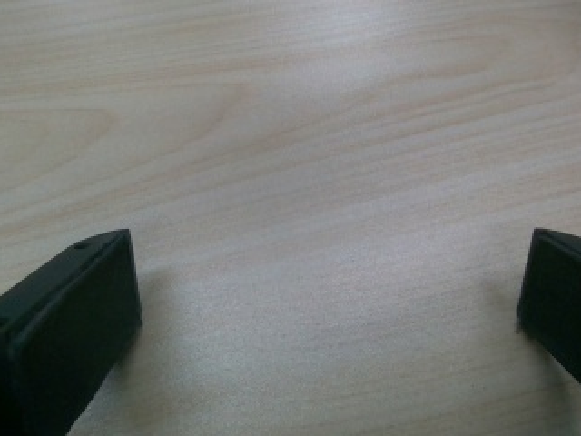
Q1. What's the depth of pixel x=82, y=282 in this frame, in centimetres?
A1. About 6.6 centimetres.

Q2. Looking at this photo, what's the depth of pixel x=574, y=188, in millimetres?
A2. 120 millimetres from the camera.

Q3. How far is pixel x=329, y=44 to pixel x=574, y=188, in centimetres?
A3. Estimated: 9.5 centimetres.

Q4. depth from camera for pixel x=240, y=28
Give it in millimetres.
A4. Pixel x=240, y=28 sits about 150 millimetres away.

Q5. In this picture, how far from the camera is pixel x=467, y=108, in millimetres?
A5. It's 134 millimetres away.

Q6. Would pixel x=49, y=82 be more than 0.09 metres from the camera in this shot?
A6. yep

